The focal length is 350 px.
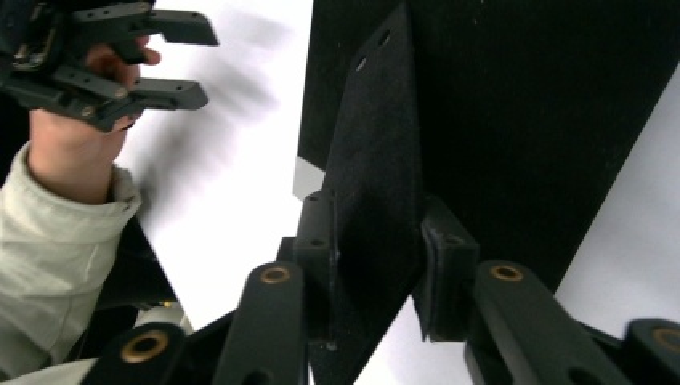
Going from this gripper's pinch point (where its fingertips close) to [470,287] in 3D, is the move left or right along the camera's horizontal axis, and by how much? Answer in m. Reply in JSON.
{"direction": "right", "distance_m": 0.017}

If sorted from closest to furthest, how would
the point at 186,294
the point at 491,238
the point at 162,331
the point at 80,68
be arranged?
the point at 162,331, the point at 491,238, the point at 80,68, the point at 186,294

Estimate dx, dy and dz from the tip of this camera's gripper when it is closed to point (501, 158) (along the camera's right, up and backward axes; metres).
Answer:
(0.051, 0.019, -0.017)

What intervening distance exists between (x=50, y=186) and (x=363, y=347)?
350 millimetres

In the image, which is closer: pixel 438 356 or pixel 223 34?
pixel 438 356

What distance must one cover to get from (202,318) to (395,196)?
25.7cm

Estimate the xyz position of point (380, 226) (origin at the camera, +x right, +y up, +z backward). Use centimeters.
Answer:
(1.1, -0.9, -9.3)

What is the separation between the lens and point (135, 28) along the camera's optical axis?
241 mm

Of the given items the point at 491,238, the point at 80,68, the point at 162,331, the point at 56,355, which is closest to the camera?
the point at 162,331

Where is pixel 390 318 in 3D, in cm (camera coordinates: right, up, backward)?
(1.2, -2.9, -8.0)

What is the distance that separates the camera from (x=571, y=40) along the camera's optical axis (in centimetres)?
11.9

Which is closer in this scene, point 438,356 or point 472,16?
point 472,16

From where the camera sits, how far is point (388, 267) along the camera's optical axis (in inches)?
3.34

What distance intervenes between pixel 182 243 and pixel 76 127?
12.8cm

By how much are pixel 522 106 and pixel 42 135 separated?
325mm

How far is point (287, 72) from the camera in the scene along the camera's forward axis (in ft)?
0.859

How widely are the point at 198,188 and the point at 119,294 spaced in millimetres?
261

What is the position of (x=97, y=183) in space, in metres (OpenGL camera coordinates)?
(-0.235, 0.008, -0.336)

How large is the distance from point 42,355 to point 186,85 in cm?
40.4

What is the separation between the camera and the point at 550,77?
0.125 metres

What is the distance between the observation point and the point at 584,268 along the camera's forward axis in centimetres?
13.3

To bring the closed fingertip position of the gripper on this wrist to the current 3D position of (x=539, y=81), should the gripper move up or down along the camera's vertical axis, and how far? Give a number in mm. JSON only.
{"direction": "up", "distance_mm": 47}

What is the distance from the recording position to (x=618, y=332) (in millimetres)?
124

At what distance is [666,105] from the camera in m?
0.125

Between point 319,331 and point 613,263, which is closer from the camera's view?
point 319,331

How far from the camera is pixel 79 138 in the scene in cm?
26.4

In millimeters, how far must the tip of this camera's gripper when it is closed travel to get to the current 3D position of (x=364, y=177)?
14
